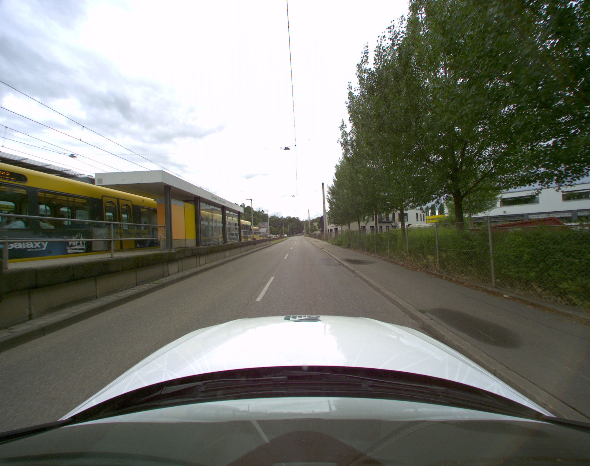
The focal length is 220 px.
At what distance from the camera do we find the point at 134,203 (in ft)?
31.9

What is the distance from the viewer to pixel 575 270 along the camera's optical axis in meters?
3.59

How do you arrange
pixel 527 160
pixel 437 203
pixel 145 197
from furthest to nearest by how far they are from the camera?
pixel 145 197 → pixel 437 203 → pixel 527 160

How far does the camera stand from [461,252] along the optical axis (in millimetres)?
6166

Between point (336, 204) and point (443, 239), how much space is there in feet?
54.4

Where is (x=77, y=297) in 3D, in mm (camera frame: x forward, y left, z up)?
(4636, 4646, -1373)

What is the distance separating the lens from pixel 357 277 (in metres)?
7.59

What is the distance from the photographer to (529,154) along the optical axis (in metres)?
3.82

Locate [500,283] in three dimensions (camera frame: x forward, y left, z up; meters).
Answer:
(5.01, -4.56, -1.17)

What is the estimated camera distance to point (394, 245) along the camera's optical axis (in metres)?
11.0

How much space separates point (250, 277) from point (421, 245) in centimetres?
647

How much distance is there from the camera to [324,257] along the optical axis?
1426 cm

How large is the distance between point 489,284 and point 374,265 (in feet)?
13.8

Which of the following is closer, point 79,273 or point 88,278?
point 79,273

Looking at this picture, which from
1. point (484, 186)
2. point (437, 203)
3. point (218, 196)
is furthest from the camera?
point (218, 196)

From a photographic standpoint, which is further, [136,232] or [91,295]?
[136,232]

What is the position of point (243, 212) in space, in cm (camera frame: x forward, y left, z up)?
(1808, 456, 153)

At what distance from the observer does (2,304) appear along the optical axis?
3.42m

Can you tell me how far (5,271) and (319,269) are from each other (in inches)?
323

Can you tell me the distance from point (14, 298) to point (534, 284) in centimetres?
929

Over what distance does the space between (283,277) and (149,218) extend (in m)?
10.9

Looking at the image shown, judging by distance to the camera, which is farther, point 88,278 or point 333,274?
point 333,274

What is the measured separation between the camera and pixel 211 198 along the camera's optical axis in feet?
38.2
